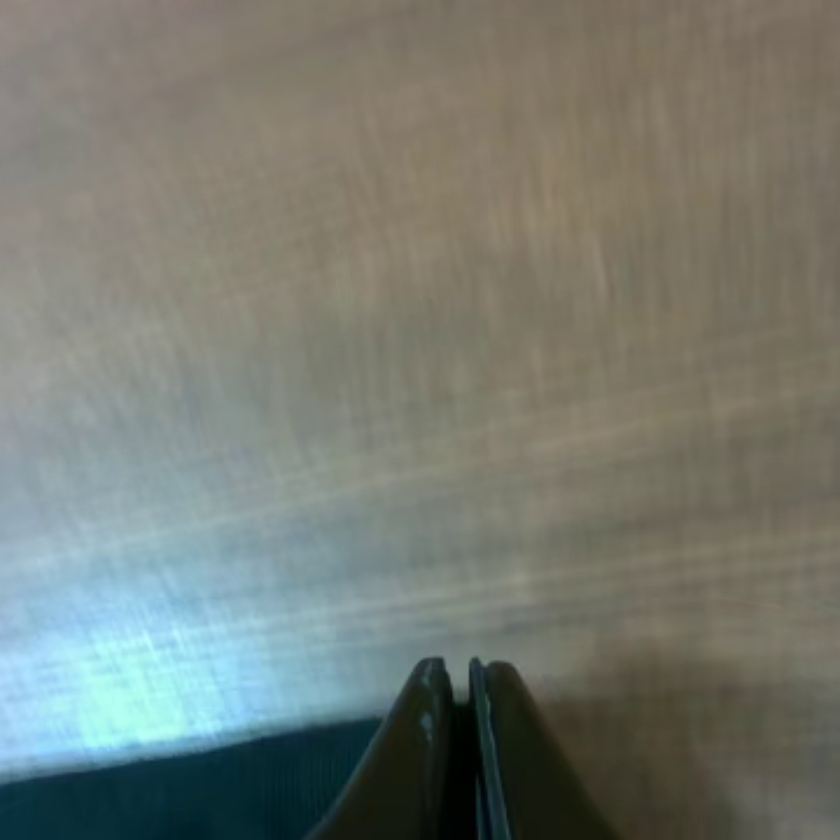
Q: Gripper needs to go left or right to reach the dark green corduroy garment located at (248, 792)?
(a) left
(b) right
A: a
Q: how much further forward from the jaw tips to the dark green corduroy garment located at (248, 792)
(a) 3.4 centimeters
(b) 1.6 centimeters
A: b
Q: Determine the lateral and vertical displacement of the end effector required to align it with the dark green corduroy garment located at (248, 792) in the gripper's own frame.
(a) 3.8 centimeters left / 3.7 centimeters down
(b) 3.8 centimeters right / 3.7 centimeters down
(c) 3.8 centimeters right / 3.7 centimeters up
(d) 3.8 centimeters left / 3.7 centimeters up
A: a
